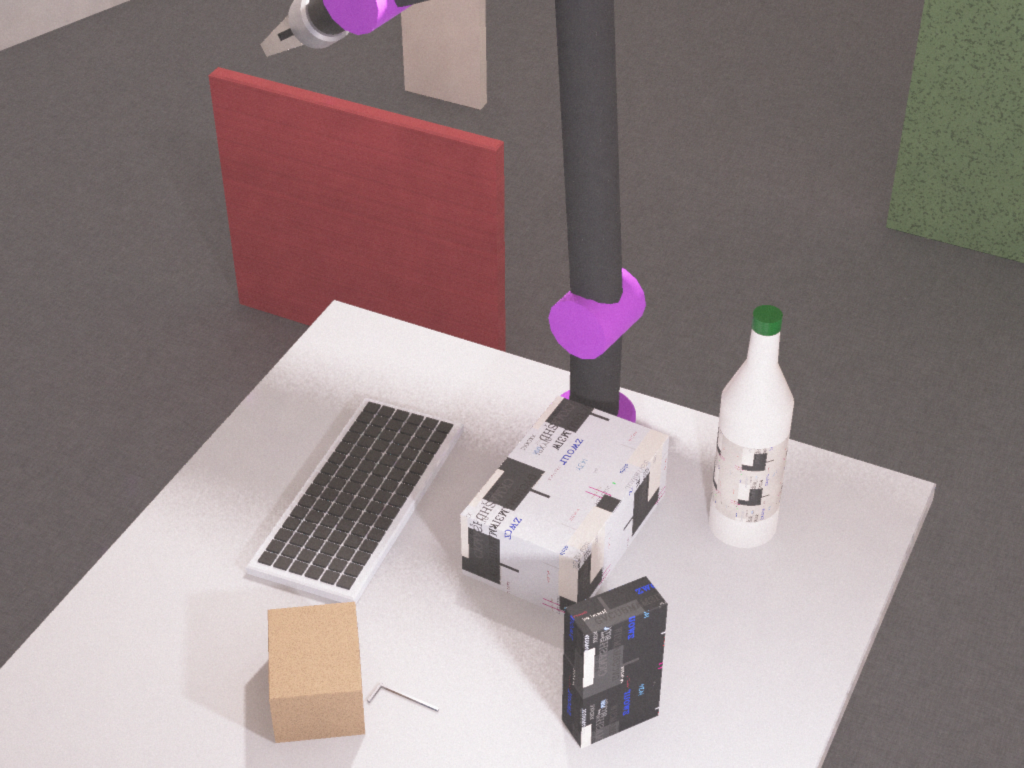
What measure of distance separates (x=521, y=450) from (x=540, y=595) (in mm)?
165

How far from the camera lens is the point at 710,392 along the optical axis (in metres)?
3.453

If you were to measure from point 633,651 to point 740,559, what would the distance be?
0.293 metres

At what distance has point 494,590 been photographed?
6.078ft

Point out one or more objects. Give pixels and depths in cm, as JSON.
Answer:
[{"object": "hex key", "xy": [401, 694], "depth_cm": 174.1}, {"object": "keyboard", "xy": [356, 501], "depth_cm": 193.3}]

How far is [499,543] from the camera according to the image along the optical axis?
180.6 centimetres

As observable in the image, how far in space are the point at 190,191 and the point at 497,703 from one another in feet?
8.213

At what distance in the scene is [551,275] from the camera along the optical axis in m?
3.750

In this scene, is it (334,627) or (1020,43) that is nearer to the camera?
(334,627)

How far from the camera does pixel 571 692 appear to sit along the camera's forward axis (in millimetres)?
1666

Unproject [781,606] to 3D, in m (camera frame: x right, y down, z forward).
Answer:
(0.289, 0.238, 1.834)

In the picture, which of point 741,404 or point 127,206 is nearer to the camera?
point 741,404

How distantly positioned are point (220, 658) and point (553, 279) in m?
2.062

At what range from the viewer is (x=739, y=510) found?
1.864 metres

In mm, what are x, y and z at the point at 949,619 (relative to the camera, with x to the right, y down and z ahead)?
(765, 412, 2994)

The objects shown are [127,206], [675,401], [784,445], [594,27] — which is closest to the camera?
[594,27]

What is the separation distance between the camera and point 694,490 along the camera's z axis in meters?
1.968

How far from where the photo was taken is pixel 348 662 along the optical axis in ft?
5.538
